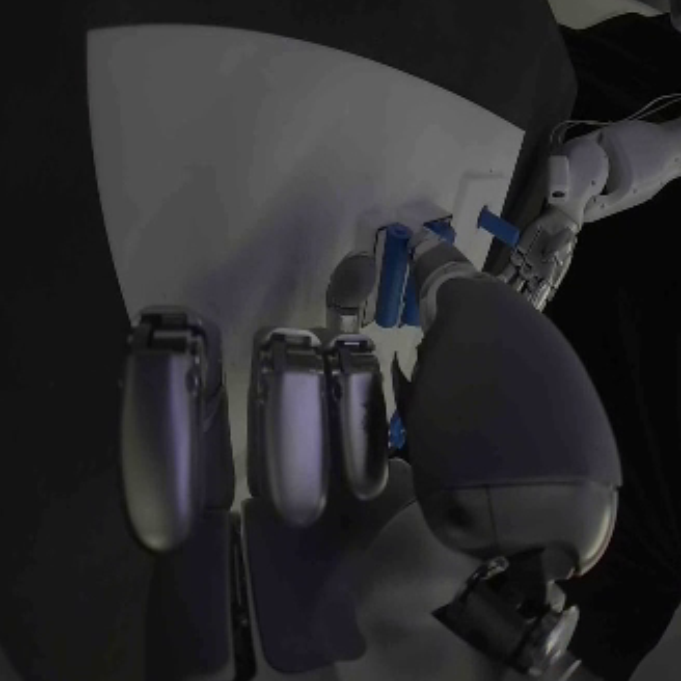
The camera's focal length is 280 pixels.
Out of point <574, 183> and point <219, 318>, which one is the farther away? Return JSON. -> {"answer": "point <574, 183>"}
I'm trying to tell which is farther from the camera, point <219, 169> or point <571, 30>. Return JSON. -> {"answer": "point <571, 30>"}
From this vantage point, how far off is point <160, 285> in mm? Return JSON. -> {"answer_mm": 91}
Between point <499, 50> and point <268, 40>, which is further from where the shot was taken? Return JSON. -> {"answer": "point <499, 50>"}
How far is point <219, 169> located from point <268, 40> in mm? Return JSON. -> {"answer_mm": 40}
